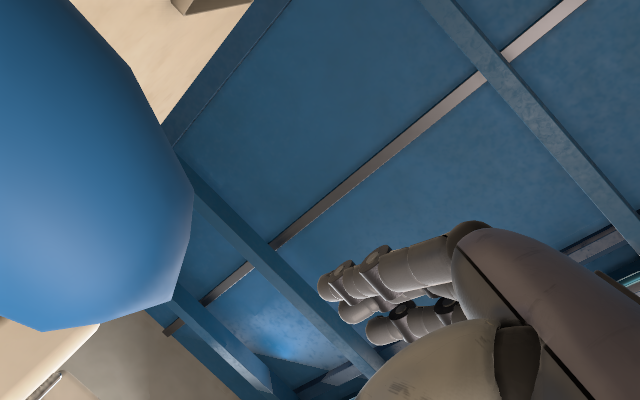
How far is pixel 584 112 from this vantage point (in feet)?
7.222

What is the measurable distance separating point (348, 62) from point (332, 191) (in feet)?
2.495

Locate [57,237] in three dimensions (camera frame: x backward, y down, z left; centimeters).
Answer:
(-11.0, 0.9, 6.3)

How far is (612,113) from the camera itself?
7.108 feet

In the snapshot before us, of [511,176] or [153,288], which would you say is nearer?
[153,288]

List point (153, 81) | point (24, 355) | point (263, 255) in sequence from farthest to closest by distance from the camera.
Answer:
point (263, 255) > point (24, 355) > point (153, 81)

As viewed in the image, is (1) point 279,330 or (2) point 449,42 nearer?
(2) point 449,42

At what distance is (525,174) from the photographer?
7.936ft

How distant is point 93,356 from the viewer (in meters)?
3.594

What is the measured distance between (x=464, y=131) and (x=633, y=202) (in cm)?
90.2

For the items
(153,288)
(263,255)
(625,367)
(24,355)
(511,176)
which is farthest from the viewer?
(263,255)

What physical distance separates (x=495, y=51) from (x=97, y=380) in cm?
352.3

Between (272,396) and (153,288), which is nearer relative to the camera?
(153,288)

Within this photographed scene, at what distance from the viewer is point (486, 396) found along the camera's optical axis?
7.0 cm

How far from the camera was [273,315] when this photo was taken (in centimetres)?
347.2

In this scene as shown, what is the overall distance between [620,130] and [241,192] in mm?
2142

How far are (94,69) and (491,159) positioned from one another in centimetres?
251.7

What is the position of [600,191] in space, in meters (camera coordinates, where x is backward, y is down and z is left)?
(-2.128, -0.039, -1.293)

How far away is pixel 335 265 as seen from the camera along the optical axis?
3.077 metres

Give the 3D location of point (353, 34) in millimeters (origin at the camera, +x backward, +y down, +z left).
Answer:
(-2370, -850, -172)

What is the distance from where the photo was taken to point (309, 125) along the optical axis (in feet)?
8.782

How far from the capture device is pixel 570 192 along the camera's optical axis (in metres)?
2.389

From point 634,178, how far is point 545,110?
25.65 inches
